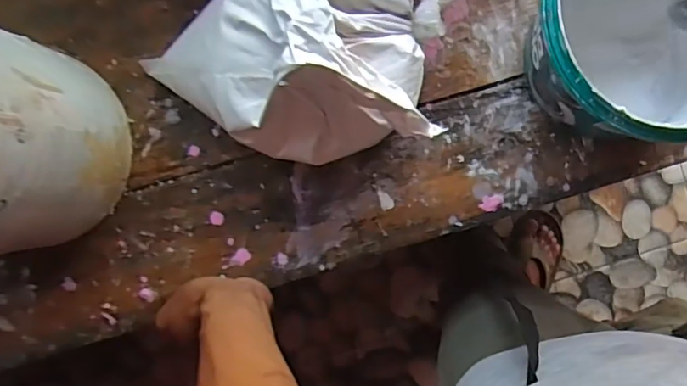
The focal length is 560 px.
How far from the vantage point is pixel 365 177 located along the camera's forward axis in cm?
51.4

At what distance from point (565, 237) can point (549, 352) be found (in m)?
0.84

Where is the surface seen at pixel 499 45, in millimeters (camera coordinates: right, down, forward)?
(144, -135, 495)

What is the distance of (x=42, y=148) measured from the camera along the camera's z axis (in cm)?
43.3

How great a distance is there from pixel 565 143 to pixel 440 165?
0.12 m

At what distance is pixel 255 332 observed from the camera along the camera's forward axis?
0.44 metres

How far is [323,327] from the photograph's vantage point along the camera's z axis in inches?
50.57

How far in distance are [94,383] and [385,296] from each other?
0.73 meters

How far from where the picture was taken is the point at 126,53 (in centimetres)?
54.5

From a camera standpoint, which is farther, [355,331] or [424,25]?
[355,331]

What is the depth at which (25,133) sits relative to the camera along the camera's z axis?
41.6 centimetres

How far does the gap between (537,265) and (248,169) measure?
2.630 ft

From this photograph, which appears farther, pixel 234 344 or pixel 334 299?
pixel 334 299

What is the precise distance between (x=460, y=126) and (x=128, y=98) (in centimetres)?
29.6

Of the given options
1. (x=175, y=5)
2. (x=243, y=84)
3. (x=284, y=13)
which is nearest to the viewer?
(x=284, y=13)

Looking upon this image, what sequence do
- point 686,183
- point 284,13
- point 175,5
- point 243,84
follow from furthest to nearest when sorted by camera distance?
point 686,183
point 175,5
point 243,84
point 284,13

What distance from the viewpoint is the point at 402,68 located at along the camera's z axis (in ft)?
1.45

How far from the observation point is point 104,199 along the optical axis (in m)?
0.53

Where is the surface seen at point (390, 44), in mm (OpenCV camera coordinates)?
(39, -116, 438)

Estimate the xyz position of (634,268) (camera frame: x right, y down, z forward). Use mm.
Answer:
(663, 172, 1167)

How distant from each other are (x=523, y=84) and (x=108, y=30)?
37.2cm

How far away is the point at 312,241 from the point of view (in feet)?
1.73
